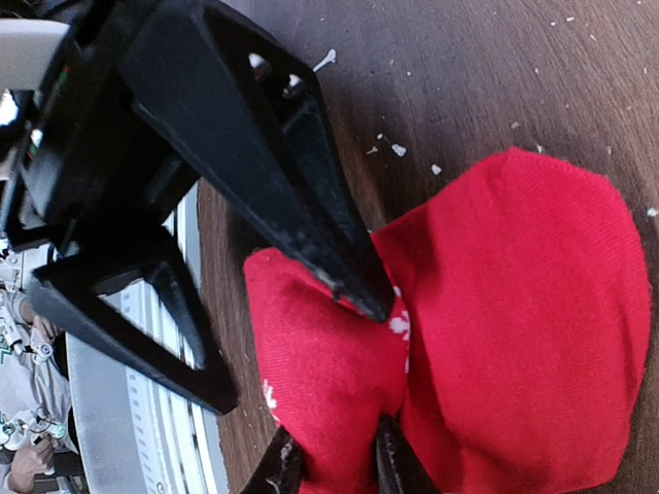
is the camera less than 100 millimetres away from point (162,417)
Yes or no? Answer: No.
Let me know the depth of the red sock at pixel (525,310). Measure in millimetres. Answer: 69 millimetres.
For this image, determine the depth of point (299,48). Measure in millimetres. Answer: 142 millimetres.
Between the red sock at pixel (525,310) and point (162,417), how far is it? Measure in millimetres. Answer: 226 millimetres.
